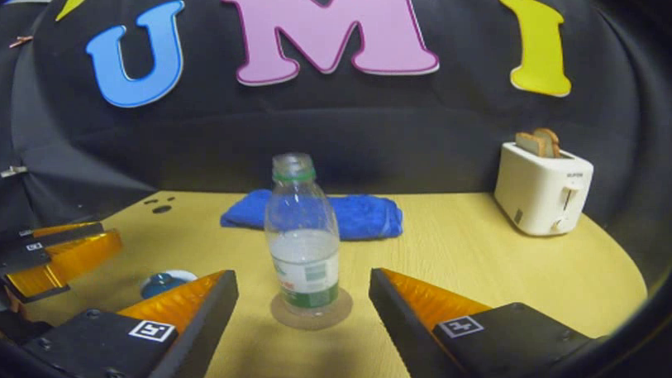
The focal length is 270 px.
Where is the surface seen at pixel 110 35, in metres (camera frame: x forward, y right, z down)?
(0.482, -0.657, -0.562)

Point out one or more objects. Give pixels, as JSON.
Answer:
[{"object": "clear plastic water bottle", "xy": [304, 240]}, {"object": "round coaster", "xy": [311, 314]}]

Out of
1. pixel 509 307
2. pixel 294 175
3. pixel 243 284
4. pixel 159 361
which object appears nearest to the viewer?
pixel 159 361

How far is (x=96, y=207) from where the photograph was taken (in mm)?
595

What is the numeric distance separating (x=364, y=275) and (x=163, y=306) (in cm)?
32.2

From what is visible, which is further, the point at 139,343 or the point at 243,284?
the point at 243,284

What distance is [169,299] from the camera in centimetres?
9.6

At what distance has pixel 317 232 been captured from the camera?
0.230 meters

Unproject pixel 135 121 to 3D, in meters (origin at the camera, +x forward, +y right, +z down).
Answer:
(0.600, -0.560, -0.233)

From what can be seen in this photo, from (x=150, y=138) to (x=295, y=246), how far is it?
0.673m

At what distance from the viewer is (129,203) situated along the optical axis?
65.1 centimetres

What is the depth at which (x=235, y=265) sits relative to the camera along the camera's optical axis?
0.402 m

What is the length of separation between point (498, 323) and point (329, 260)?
0.604ft

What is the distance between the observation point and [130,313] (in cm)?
7.6

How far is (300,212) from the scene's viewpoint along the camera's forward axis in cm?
22.5

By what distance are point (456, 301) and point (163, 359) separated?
11.9 centimetres

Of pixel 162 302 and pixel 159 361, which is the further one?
pixel 162 302

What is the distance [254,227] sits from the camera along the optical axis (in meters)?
0.529
